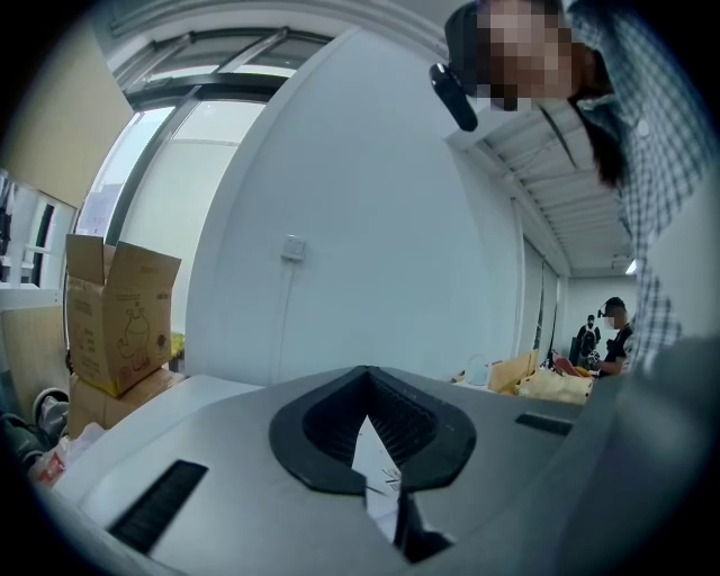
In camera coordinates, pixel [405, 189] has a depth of 0.77 meters.
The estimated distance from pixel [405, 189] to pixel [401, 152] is 0.25 meters.
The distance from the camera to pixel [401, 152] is 0.78 meters.
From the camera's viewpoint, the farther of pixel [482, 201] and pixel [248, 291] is pixel [482, 201].
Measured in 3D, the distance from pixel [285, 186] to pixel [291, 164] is 0.11 meters.
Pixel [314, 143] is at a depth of 0.62 meters.
